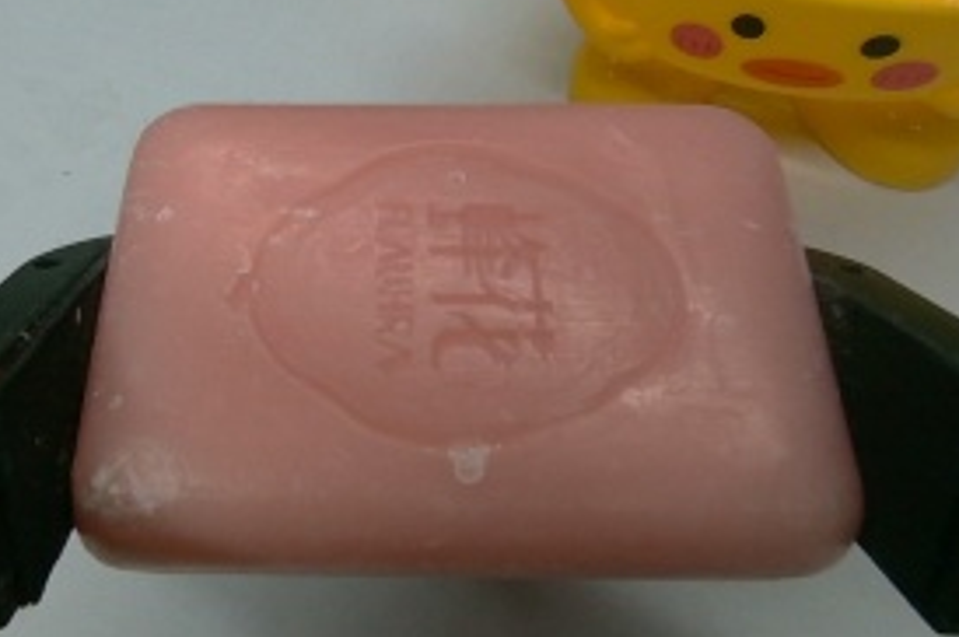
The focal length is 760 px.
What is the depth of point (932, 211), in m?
0.16
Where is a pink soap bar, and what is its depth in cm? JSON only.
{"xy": [463, 365], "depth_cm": 7.2}
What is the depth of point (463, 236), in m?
0.08
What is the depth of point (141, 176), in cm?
8.3
